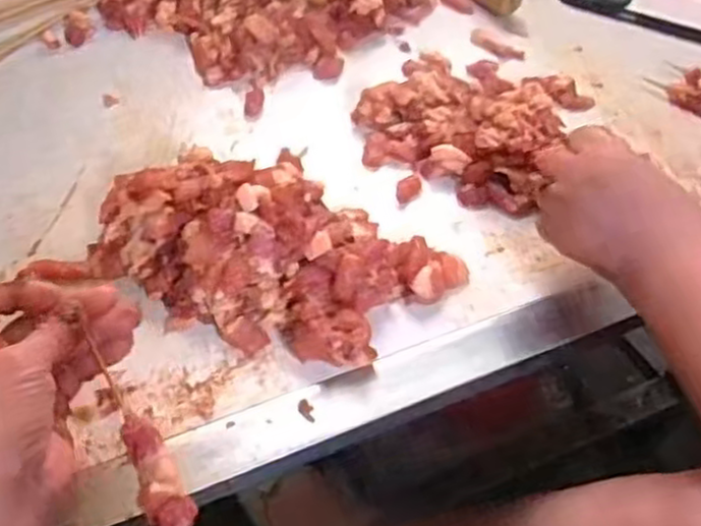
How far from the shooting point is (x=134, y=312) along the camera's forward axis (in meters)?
0.407

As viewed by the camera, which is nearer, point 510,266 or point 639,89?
point 510,266

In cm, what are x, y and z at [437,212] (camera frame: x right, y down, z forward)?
(6.4, -4.2, 60.4)

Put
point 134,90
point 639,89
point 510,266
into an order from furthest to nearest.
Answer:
1. point 639,89
2. point 134,90
3. point 510,266

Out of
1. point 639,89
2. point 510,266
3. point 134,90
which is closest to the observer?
point 510,266

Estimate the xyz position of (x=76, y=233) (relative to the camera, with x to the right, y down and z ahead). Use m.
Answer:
(-0.213, -0.023, 0.540)

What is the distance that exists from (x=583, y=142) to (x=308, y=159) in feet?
0.713

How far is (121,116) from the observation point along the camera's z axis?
2.069 feet

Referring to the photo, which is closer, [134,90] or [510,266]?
[510,266]

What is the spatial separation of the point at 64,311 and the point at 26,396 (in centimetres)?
6.5

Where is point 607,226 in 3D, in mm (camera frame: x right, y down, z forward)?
(158, -25, 502)

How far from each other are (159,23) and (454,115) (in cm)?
30.7

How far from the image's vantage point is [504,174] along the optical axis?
614 mm

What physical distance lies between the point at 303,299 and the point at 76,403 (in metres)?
0.162

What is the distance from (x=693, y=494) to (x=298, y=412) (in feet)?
0.758

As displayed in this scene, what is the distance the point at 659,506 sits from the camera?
481 millimetres

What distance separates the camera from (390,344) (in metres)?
0.518

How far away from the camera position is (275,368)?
0.489 metres

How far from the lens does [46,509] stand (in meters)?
0.343

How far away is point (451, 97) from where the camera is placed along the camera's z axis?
2.192 feet

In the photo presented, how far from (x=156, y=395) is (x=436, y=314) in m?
0.204

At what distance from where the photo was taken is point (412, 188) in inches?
23.67
